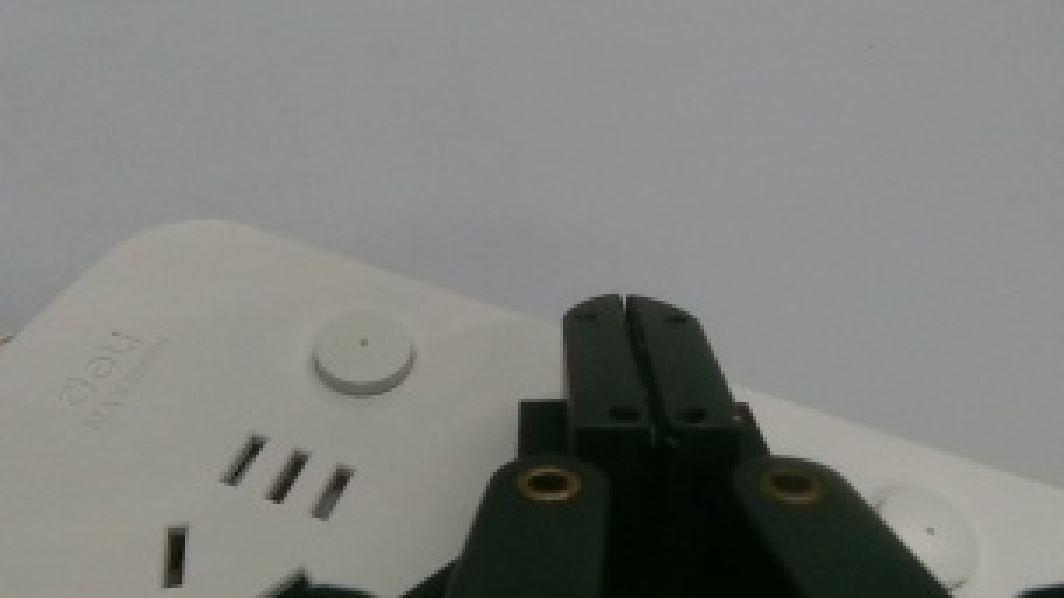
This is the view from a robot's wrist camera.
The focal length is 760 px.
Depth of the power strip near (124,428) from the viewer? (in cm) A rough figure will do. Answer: About 10 cm from the camera.
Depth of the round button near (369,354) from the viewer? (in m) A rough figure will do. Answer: Roughly 0.11 m from the viewpoint.
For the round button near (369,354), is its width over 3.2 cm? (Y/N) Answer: N
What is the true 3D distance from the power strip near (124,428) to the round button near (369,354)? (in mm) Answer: My estimate is 33 mm.
